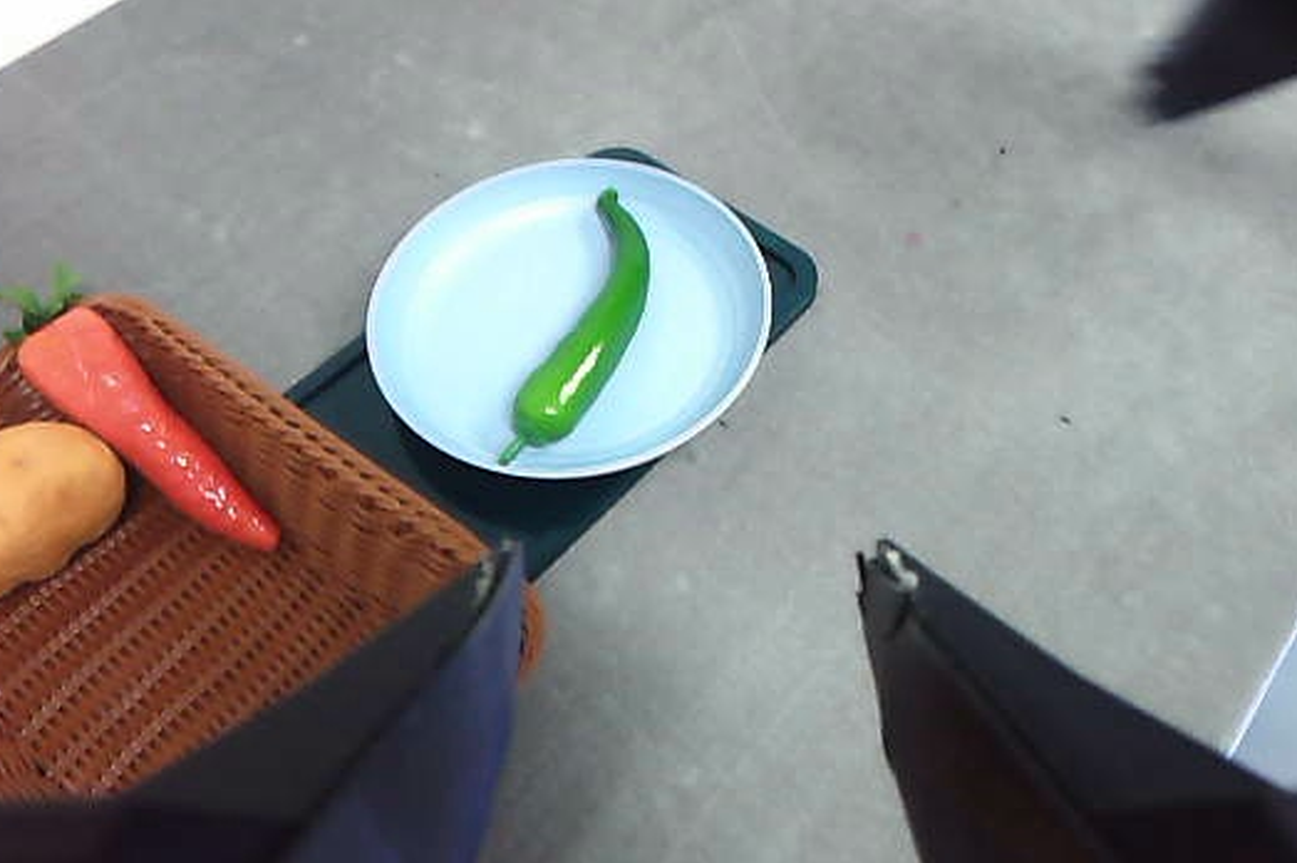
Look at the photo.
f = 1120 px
<question>Would shoving the wicker basket at pixel (73, 685) leftward bring it closer to the middle of the picture?</question>
<answer>no</answer>
<question>If this photo were rotated 360 degrees, which side would the wicker basket at pixel (73, 685) be on, left or right?</question>
<answer>left</answer>
